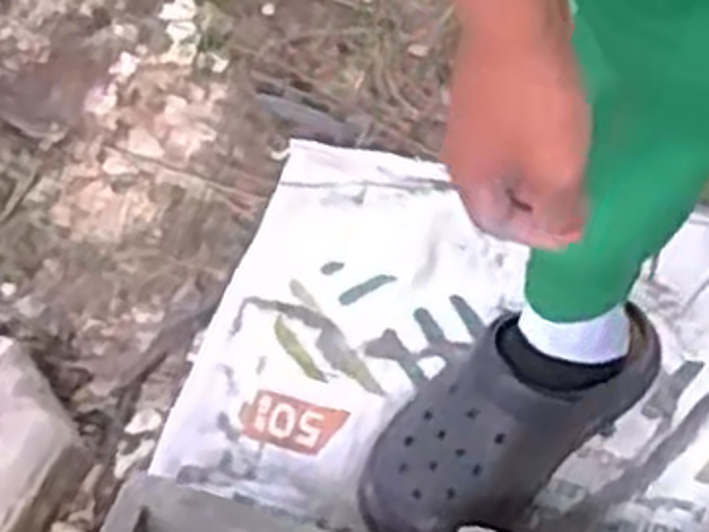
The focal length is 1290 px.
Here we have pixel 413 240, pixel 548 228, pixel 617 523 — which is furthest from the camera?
pixel 413 240

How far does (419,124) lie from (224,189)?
184mm

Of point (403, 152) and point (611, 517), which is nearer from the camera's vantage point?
point (611, 517)

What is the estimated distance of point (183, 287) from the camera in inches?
43.50

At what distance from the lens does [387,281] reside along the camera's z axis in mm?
1072

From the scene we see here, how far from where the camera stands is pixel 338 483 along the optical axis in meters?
0.985

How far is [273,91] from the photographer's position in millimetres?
1197

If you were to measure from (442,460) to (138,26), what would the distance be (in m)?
0.557

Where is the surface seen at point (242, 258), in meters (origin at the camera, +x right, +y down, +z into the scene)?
(-0.096, -0.007, 1.110)

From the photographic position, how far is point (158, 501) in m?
0.895

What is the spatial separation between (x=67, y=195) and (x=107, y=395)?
0.215 meters

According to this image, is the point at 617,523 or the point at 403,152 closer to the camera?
the point at 617,523

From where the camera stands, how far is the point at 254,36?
1236mm

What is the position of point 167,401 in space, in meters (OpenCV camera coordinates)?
(-0.151, 0.110, 1.045)

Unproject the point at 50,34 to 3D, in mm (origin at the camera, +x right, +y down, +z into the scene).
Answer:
(-291, -221, 1236)

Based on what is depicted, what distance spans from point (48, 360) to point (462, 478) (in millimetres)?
373

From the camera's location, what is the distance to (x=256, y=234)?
44.19 inches

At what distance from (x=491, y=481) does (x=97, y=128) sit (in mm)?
519

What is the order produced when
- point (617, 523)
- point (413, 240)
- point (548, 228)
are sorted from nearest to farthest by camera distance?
1. point (548, 228)
2. point (617, 523)
3. point (413, 240)

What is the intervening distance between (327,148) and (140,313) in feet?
0.727

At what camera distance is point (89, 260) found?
1.134m

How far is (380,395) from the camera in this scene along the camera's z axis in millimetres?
1016
